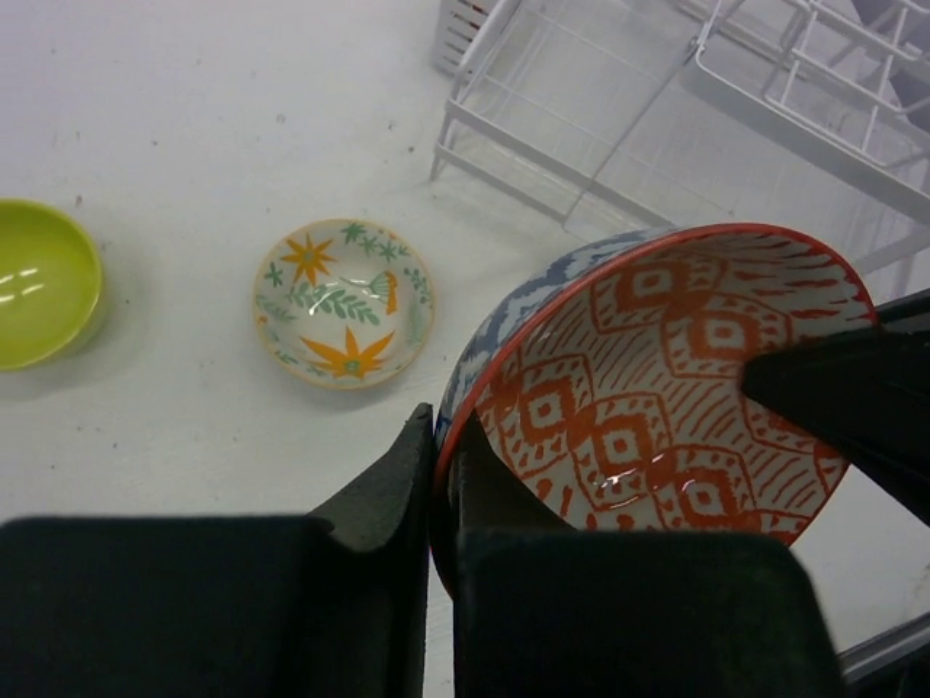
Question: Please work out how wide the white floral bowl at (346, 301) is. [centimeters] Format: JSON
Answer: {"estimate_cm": 12.0}

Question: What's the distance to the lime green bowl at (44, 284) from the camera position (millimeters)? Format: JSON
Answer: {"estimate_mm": 380}

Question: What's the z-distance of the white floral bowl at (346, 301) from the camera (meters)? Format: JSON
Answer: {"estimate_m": 0.431}

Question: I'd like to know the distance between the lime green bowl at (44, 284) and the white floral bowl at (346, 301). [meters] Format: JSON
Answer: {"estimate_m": 0.202}

